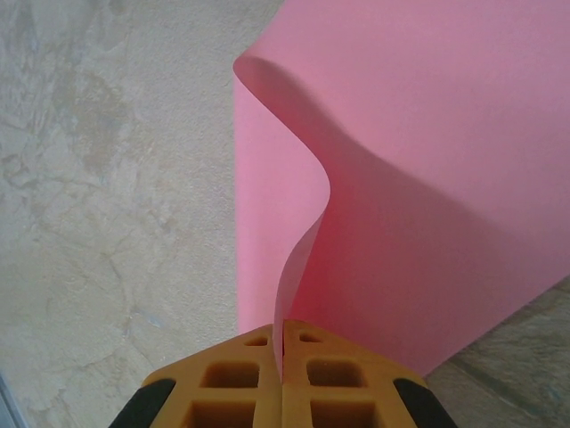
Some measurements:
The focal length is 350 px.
the spot at pixel (365, 18) depth	9.0cm
depth diff the spot at pixel (180, 281) - the spot at pixel (386, 105)	4.7cm
estimated depth of the spot at pixel (491, 278)	7.6cm
measured depth of the spot at pixel (396, 277)	8.8cm
the spot at pixel (297, 230) vs the spot at pixel (110, 72) nearer	The spot at pixel (297, 230)
